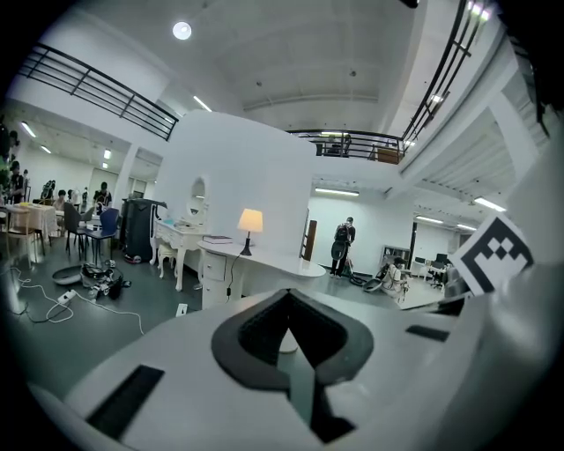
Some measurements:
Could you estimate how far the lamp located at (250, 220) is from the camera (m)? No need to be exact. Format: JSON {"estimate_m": 0.98}
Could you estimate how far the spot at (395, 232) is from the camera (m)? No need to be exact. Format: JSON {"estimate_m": 3.21}
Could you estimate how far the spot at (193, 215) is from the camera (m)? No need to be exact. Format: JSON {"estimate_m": 1.86}
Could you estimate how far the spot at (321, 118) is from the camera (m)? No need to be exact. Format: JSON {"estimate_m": 4.63}
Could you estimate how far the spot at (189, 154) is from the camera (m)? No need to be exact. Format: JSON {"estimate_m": 2.10}
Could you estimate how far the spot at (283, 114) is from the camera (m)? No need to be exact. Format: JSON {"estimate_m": 4.84}
